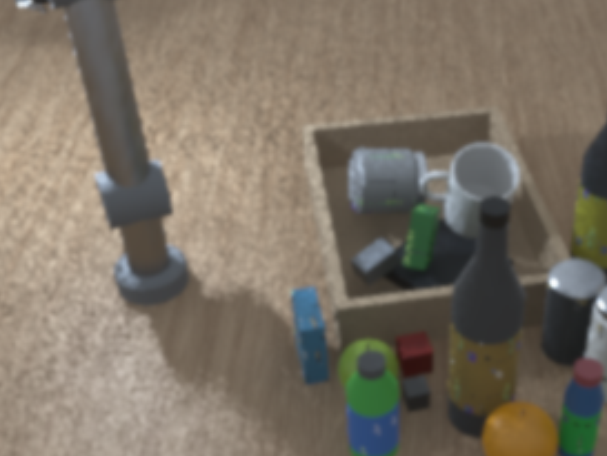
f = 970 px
From where the camera is, is the jar at <385, 181> the more distant one compared to pixel <490, 56>? Yes or no?
No.
From where the camera is, is pixel <125, 156> the more distant one compared to pixel <434, 156>? Yes or no?
No.
From where the camera is, is the block at <374, 261> the more distant one compared to pixel <345, 196>? Yes or no?
No.
Is pixel <454, 185> less than 0.5 meters away from where the picture was taken? Yes or no?
No.
Compute the depth of pixel <352, 290> in camera coordinates.
~1.28 meters.
Where along the depth axis is pixel <510, 252>, counting from the camera?
~1.31 meters.
